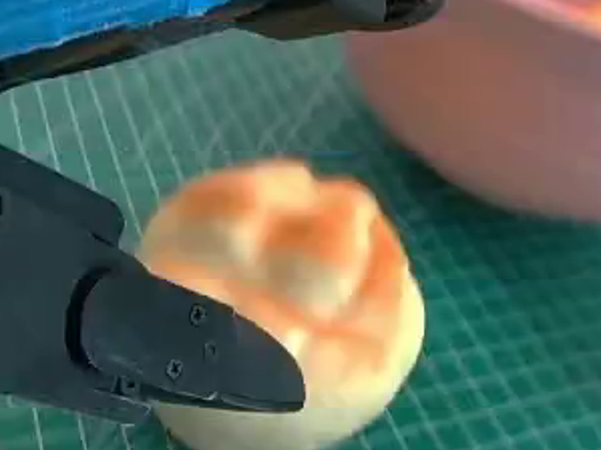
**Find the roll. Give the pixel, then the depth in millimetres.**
288,306, 176 millimetres

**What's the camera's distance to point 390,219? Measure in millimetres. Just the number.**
271

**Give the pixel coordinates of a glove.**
Not in the image

